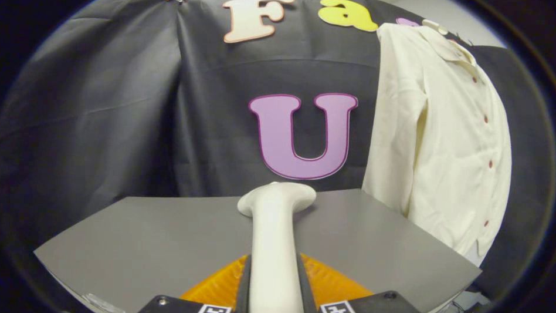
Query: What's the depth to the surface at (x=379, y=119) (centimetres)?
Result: Roughly 28.4 cm
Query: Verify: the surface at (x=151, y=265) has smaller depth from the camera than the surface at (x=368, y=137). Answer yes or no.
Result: Yes
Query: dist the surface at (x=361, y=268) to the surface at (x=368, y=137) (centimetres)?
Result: Roughly 51.4 cm
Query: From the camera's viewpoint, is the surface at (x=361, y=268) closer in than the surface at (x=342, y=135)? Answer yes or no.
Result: Yes
